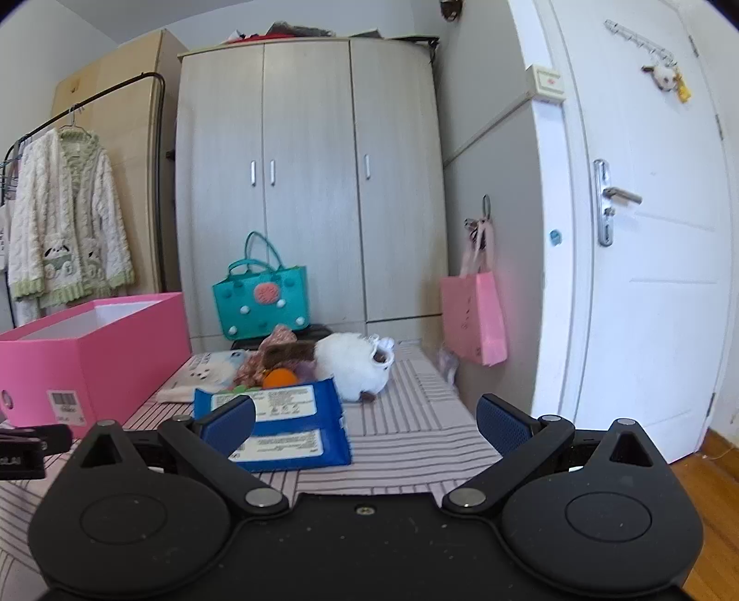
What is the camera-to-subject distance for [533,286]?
30.30 inches

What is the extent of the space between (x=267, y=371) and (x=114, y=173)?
141.0cm

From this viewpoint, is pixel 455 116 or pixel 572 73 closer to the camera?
pixel 572 73

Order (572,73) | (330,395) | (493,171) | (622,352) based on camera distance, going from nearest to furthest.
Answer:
(330,395), (572,73), (622,352), (493,171)

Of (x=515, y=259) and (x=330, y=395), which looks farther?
(x=515, y=259)

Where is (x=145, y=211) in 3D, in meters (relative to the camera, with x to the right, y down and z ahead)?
(-0.911, -0.457, 1.177)

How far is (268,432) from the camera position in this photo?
26.2 centimetres

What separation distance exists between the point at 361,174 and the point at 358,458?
1.162 m

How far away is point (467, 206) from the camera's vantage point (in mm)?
1150

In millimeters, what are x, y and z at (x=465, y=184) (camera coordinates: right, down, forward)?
(367, -495, 1142)

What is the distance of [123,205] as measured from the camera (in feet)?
3.765

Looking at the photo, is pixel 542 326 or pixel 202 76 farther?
pixel 202 76

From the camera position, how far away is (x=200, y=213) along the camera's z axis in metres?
1.139

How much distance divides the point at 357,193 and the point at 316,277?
0.352m

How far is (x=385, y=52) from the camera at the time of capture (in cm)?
111.4

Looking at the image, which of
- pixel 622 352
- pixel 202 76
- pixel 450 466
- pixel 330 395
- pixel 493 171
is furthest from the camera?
pixel 202 76

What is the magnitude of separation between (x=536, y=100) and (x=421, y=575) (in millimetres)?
906

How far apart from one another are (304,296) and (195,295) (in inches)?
17.80

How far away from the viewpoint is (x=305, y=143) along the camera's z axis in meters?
1.156

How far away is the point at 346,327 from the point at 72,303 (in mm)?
1061

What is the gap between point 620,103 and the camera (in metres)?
0.608

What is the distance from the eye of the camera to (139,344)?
359 millimetres

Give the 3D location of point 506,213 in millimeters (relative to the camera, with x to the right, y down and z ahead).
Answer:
(396, -300, 872)
